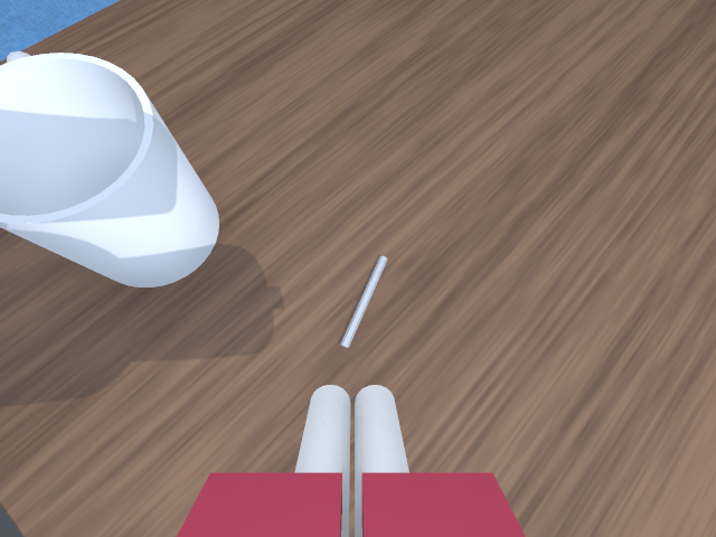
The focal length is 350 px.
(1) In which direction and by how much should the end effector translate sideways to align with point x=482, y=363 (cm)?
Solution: right by 7.4 centimetres
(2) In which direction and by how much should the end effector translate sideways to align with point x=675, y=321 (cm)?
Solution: right by 20.1 centimetres
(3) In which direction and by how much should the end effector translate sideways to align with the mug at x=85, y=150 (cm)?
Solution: left by 13.7 centimetres
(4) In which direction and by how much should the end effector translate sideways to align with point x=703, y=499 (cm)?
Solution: right by 18.9 centimetres
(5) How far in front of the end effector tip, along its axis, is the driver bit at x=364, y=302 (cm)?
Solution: approximately 11.2 centimetres
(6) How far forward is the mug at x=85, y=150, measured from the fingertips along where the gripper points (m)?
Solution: approximately 0.107 metres
